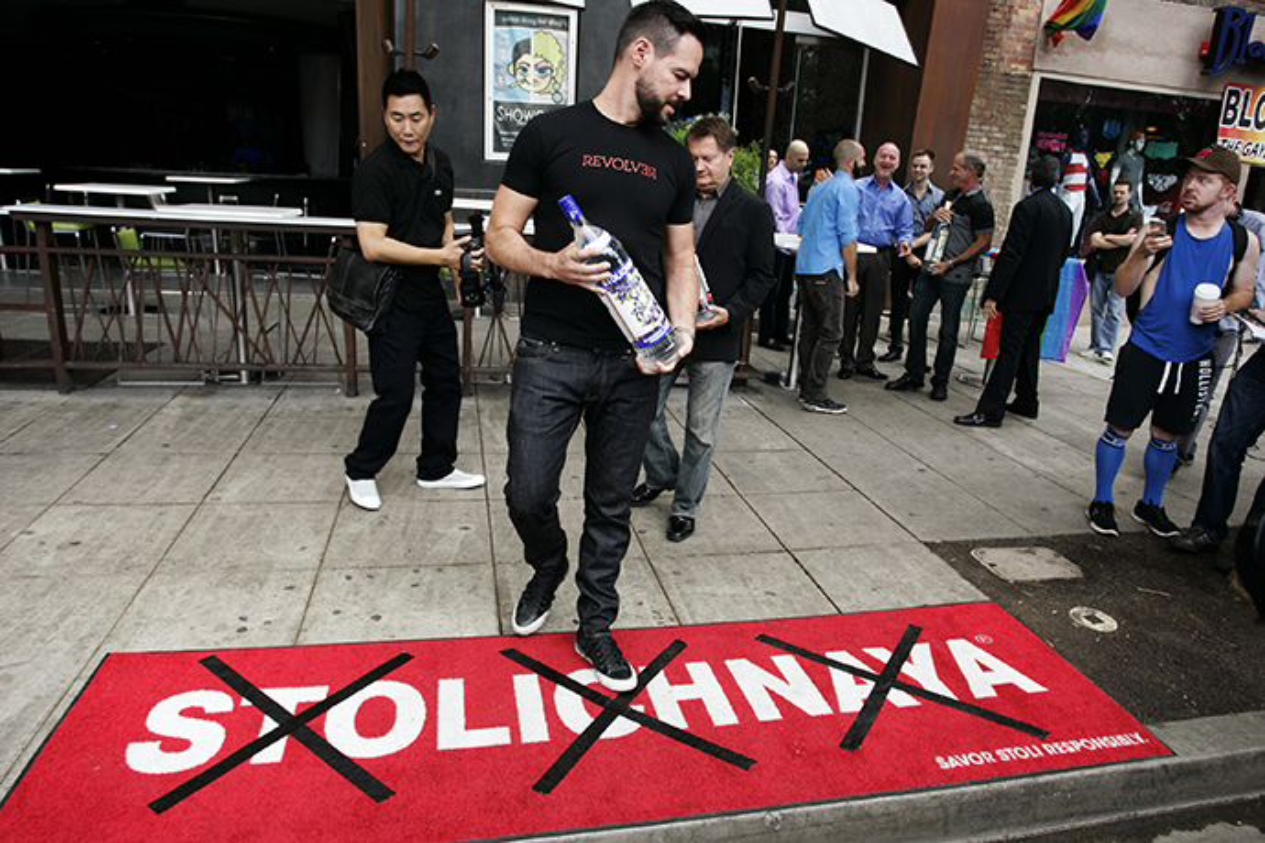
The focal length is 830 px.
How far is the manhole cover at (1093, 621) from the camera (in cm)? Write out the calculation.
Edges: (1069, 611), (1118, 627)
Physical size ~ 23.5 cm
Apparent size = sqrt((1118 - 1069)**2 + (627 - 611)**2) = 52 px
Distance = focal length * physical size / apparent size = 830 * 23.5 / 52 = 375.1 cm
